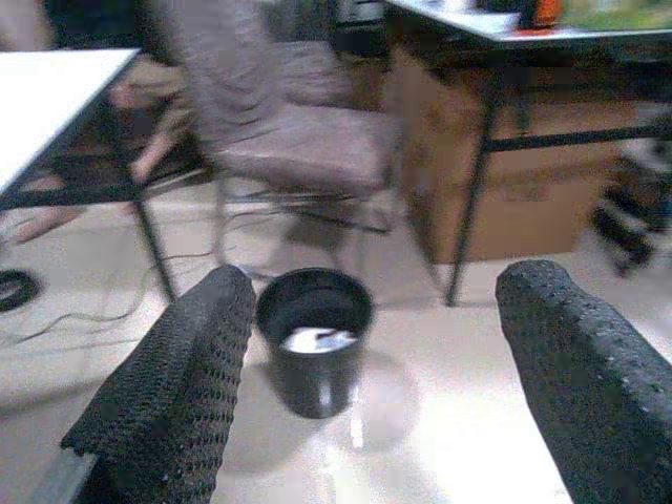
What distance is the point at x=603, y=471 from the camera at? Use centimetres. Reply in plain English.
The point at x=603, y=471 is at a depth of 6.4 cm.
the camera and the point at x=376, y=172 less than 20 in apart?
No
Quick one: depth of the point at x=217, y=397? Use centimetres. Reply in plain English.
Measured from the camera, the point at x=217, y=397 is 7.9 cm away.
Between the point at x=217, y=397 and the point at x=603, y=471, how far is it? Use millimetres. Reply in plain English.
The direct distance between the point at x=603, y=471 and the point at x=217, y=397 works out to 65 mm.
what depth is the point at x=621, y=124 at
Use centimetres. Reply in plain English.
The point at x=621, y=124 has a depth from the camera of 103.9 cm.
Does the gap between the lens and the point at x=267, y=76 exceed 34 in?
Yes
